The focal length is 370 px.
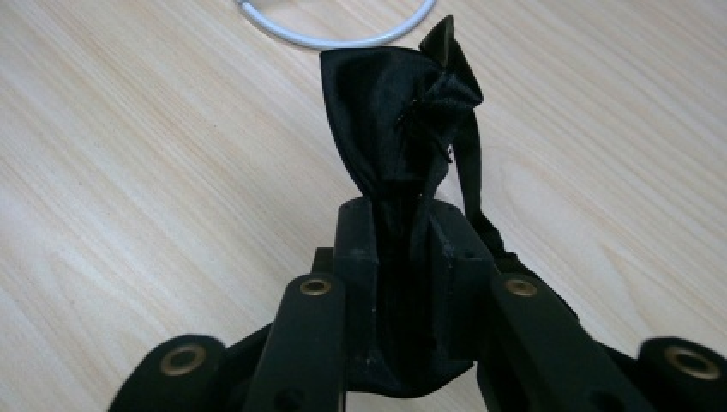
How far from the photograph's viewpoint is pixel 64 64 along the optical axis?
19.9 centimetres

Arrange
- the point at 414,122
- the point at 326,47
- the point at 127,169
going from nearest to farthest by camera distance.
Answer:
the point at 414,122
the point at 127,169
the point at 326,47

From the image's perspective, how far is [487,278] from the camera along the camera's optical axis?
0.075m

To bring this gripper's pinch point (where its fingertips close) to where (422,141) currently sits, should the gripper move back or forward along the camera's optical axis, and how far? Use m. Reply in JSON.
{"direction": "back", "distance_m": 0.024}

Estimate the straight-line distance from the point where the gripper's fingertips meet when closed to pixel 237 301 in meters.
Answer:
0.101

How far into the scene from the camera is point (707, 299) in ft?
0.649

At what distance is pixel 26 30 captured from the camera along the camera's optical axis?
20.2cm

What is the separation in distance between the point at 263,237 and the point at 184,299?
1.80 inches

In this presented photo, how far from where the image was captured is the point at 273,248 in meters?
0.184

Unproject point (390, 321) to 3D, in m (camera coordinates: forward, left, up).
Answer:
(0.087, -0.006, -0.027)

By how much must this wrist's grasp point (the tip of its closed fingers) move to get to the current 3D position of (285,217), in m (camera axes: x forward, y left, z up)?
(0.076, 0.048, 0.001)

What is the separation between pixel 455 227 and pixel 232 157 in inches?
5.63

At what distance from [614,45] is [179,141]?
0.879ft

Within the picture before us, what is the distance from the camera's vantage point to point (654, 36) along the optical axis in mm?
240

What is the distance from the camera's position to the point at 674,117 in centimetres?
22.5

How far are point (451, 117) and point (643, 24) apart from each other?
0.799 ft

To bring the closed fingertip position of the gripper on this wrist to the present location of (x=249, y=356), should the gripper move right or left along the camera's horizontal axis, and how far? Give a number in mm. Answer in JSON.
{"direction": "left", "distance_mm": 29}

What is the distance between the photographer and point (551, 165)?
0.209 metres

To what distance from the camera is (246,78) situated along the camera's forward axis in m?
0.206

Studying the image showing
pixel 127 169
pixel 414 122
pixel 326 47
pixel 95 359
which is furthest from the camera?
pixel 326 47

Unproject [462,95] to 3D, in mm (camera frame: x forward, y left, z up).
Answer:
(87, -23, 26)

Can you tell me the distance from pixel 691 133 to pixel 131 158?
32.0cm

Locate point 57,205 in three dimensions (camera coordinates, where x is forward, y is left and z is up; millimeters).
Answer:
(180, 149, 0)

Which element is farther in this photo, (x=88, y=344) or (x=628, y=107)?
(x=628, y=107)

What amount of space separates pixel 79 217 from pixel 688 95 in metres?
0.352

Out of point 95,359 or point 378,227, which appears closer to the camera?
point 378,227

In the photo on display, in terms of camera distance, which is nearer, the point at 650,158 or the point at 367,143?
the point at 367,143
